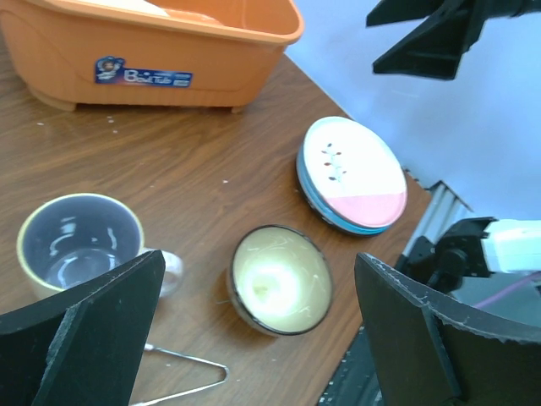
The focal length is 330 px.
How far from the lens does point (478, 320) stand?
75 mm

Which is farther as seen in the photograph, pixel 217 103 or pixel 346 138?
pixel 346 138

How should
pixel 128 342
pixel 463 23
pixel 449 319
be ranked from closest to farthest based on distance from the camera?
1. pixel 449 319
2. pixel 128 342
3. pixel 463 23

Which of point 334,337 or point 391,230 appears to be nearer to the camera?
point 334,337

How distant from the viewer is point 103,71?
38.7 cm

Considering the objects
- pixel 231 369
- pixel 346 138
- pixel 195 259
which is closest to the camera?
pixel 231 369

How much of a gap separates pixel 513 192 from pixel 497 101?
19.4cm

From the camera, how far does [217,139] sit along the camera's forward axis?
20.66 inches

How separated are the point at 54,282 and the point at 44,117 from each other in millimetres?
227

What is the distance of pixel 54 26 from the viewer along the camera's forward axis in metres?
0.324

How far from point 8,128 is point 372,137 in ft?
1.782

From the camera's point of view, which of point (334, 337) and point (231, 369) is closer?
point (231, 369)

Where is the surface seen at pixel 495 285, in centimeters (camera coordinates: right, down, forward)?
(43.3, 15.7, 64.1)

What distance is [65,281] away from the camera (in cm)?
32.5

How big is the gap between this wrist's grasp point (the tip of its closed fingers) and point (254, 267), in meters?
0.280

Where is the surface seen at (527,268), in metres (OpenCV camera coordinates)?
(0.302, 0.075, 0.391)

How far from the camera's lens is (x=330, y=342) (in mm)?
431

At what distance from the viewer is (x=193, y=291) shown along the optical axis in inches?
15.31

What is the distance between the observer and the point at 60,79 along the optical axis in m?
0.382

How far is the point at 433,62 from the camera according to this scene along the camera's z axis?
1.072 feet

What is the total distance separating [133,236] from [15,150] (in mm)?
223

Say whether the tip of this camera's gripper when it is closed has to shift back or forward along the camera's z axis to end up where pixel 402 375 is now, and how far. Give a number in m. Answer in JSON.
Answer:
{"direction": "back", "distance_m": 0.053}

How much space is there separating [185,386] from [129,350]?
26.6 centimetres

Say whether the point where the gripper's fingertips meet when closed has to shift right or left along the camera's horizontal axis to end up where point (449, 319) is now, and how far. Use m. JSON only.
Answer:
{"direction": "right", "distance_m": 0.049}

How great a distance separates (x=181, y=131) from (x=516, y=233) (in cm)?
47.1

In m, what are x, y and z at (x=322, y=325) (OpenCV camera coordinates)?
(0.062, 0.159, 0.439)

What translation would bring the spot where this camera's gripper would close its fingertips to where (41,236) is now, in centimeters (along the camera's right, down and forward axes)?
(-18.3, 0.1, 11.8)
